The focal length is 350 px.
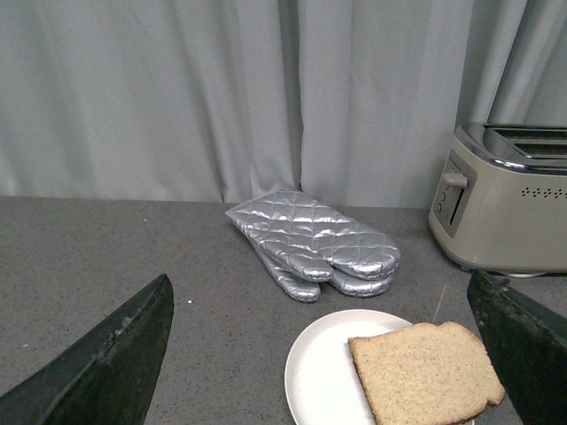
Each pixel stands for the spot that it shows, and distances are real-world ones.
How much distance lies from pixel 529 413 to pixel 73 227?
68.0 centimetres

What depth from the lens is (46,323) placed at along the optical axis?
0.436m

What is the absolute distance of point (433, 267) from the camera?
1.786 feet

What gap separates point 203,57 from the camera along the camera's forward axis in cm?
56.2

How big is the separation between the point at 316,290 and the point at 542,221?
0.310 metres

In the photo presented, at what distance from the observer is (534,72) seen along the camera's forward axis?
21.89 inches

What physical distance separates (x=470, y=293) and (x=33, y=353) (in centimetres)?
47.3

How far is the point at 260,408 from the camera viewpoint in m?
0.355

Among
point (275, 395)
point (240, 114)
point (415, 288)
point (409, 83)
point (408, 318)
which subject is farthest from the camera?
point (240, 114)

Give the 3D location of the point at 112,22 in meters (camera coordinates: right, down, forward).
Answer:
(-0.257, -0.295, 0.529)

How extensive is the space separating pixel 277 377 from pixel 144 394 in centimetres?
33.0

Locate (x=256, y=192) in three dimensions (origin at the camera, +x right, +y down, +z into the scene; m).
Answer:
(-0.051, -0.049, 0.682)

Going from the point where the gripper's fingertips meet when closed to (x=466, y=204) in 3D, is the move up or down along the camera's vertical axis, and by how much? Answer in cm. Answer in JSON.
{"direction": "up", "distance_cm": 3.6}

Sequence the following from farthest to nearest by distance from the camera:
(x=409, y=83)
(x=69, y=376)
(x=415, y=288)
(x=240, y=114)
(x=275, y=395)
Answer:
(x=240, y=114)
(x=409, y=83)
(x=415, y=288)
(x=275, y=395)
(x=69, y=376)

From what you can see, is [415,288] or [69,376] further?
[415,288]

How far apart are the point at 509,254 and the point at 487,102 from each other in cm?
24.6

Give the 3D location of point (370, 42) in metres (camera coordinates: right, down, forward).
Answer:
(0.134, -0.269, 0.537)

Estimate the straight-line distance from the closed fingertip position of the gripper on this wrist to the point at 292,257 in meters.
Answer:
0.387

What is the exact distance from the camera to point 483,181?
0.457 meters

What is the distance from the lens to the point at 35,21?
0.535m

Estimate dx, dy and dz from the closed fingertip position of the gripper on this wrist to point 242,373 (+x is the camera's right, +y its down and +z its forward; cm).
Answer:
(-5.5, 15.2, 28.5)

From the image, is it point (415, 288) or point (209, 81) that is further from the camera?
point (209, 81)

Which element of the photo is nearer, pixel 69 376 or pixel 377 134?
pixel 69 376

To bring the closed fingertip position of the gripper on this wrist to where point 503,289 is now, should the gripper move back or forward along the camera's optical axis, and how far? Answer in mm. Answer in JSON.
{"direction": "back", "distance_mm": 17}

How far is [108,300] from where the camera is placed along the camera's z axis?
471 millimetres

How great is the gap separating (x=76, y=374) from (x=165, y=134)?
0.613m

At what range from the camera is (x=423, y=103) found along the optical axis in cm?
56.6
